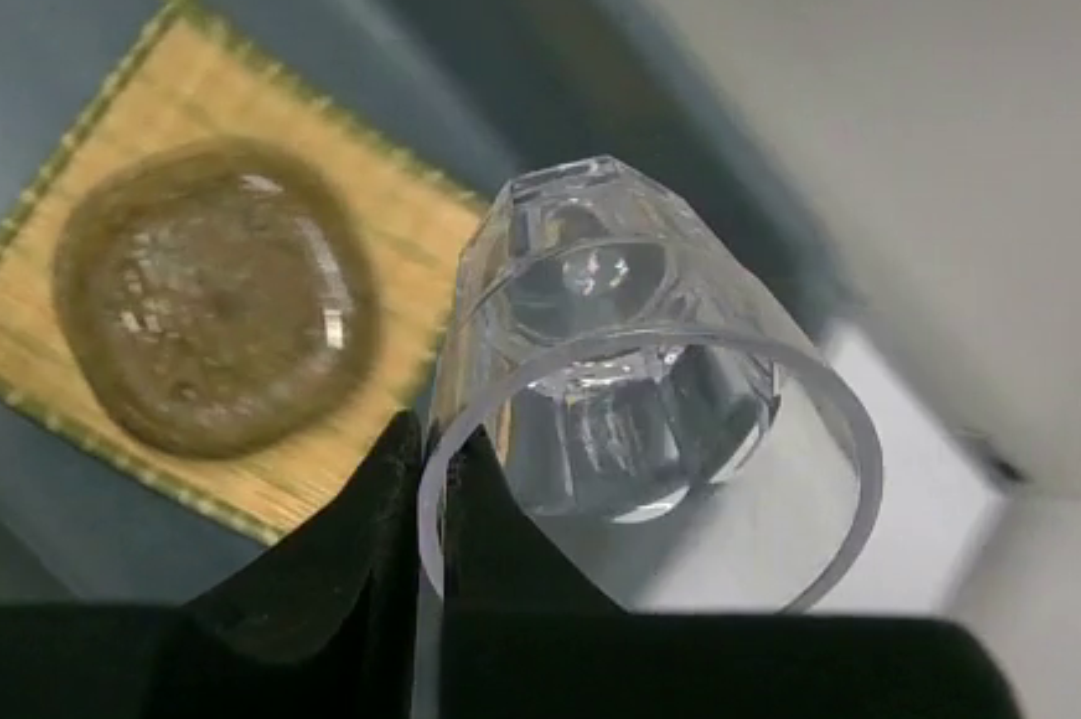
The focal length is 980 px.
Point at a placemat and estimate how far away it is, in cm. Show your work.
Location: (194, 83)
Opposite edges: (88, 451), (346, 115)
Apparent size = sqrt((346 - 88)^2 + (451 - 115)^2) = 424 px
Real size ≈ 20.4 cm
Distance = focal length * real size / apparent size = 980 * 20.4 / 424 = 47.2 cm
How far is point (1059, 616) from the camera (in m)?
0.579
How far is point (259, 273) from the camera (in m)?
0.462
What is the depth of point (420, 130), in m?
0.514
